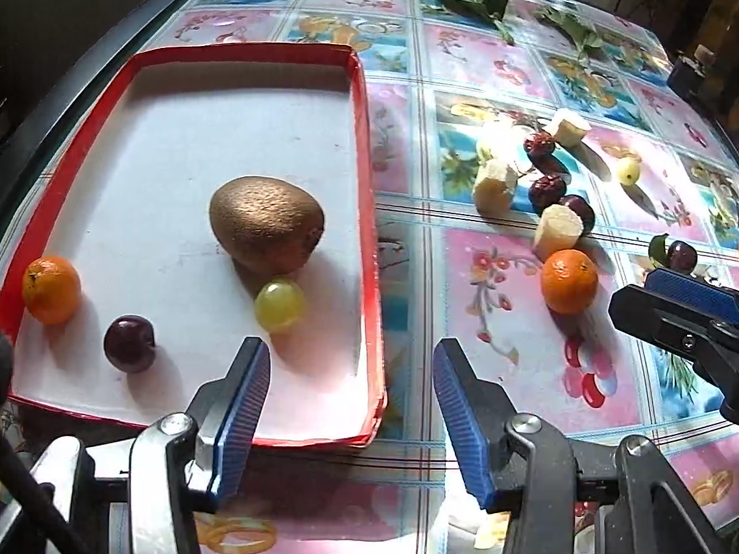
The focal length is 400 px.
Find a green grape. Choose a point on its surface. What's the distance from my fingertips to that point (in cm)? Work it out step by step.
Where the fingertips would meet: pixel (350, 347), depth ≈ 13.1 cm
Green grape: pixel (281, 301), depth ≈ 18.0 cm
Ahead = object depth - fingertip depth = 18.0 - 13.1 = 4.9 cm
Right of the fingertips ≈ -3.2 cm
Down from the fingertips ≈ -0.8 cm
Total distance = √(ahead² + right² + down²) = √(4.9² + (-3.2)² + (-0.8)²) = 5.9 cm
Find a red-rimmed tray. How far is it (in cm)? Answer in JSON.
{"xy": [184, 122], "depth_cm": 27.9}
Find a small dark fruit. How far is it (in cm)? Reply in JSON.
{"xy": [130, 348], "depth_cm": 15.8}
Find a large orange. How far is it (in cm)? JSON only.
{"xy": [569, 274], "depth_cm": 19.3}
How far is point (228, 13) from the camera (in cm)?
40.4
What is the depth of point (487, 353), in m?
0.20
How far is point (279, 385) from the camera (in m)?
0.18
